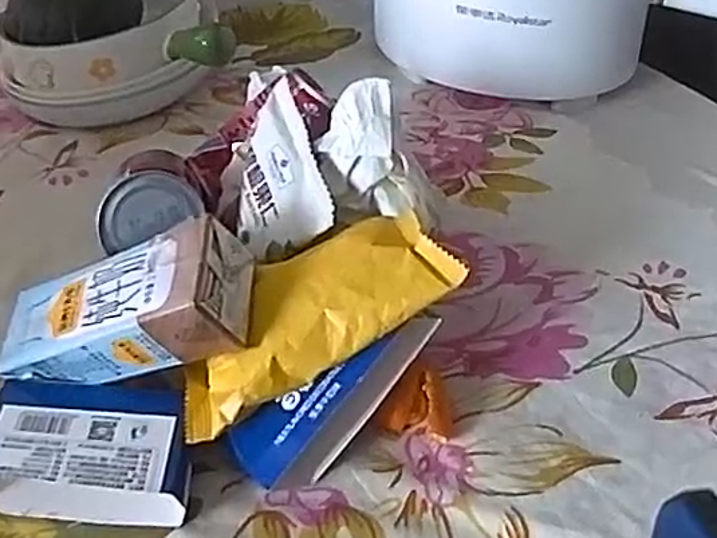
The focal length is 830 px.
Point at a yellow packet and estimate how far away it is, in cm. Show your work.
Location: (379, 273)
Endpoints: (185, 385), (427, 235)
Size in the image = √((427 - 185)² + (385 - 235)²) = 285 px
Physical size ≈ 12.0 cm
Depth = focal length · physical size / size in the image = 830 · 12.0 / 285 = 34.9 cm
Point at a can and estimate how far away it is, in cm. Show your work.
Location: (149, 200)
Endpoints: (96, 221), (189, 179)
Size in the image = √((189 - 96)² + (221 - 179)²) = 102 px
Physical size ≈ 4.8 cm
Depth = focal length · physical size / size in the image = 830 · 4.8 / 102 = 39.1 cm
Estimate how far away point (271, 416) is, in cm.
33.3
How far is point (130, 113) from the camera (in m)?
0.566
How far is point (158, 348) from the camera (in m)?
0.326
